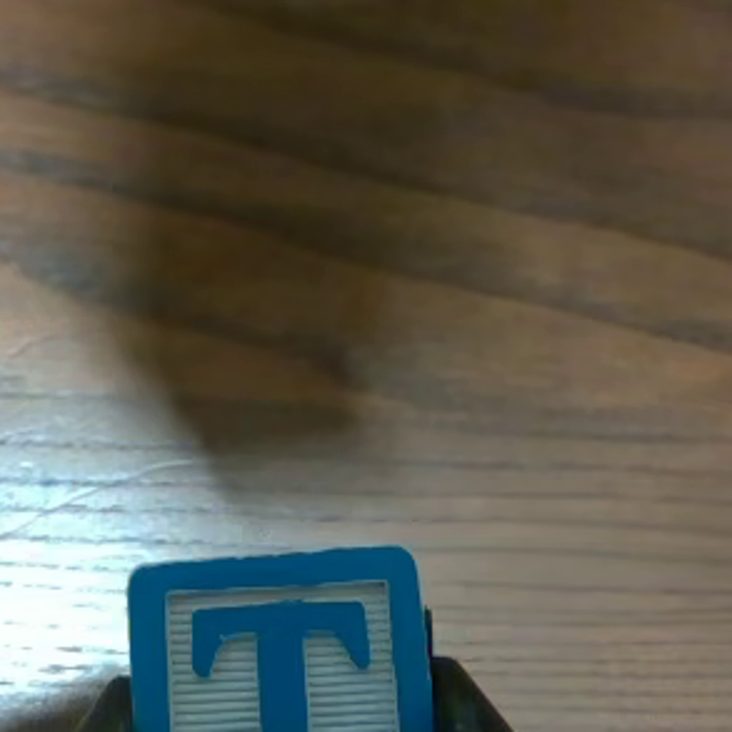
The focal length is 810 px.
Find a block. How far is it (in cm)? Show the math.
Location: (276, 638)
Edge pixels: (137, 719), (431, 695)
Size in the image = √((431 − 137)² + (719 − 695)²) = 295 px
Real size ≈ 3.0 cm
Depth = focal length × real size / size in the image = 810 × 3.0 / 295 = 8.2 cm
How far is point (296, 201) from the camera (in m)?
0.128
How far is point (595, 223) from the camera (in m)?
0.133
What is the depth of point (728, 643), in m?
0.157
